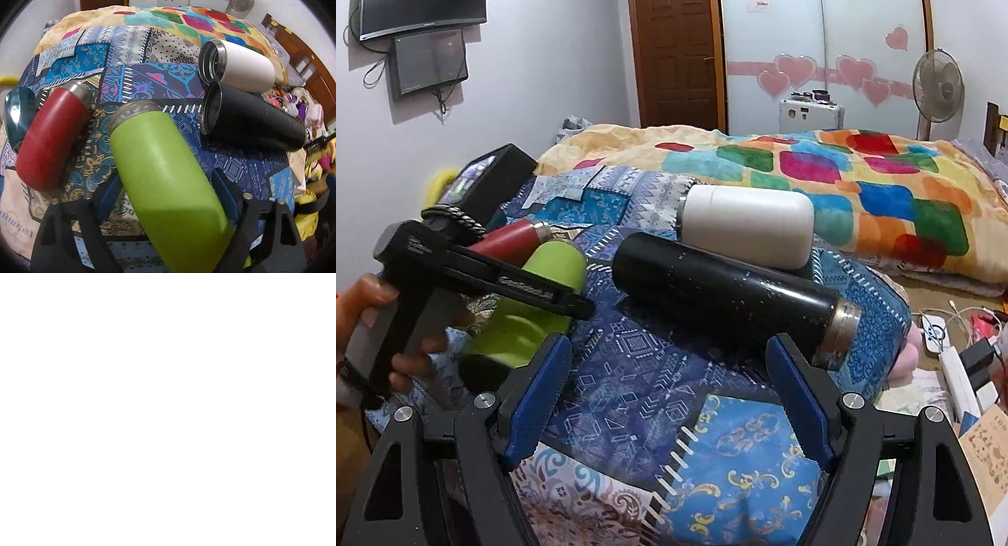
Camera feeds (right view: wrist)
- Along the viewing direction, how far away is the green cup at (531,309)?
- That's 195 mm.
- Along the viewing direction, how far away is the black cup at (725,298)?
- That's 221 mm.
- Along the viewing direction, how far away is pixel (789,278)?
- That's 214 mm.
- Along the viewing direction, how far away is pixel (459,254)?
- That's 147 mm.
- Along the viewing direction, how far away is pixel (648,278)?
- That's 257 mm.
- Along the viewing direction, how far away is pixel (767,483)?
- That's 149 mm.
